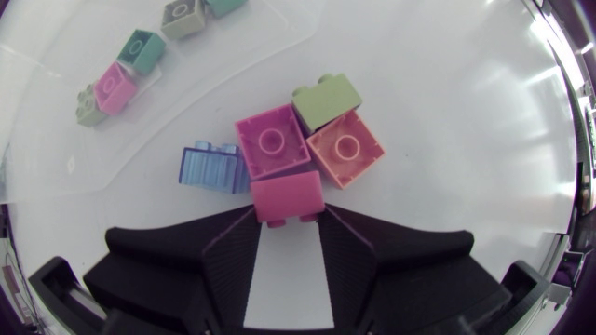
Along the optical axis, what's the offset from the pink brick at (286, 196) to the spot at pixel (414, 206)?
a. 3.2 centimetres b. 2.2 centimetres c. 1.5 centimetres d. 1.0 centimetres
a.
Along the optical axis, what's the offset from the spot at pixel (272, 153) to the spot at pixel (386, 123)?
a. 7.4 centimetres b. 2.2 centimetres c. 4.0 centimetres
b.
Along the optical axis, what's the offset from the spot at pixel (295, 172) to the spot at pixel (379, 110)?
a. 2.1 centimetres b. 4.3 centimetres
a.
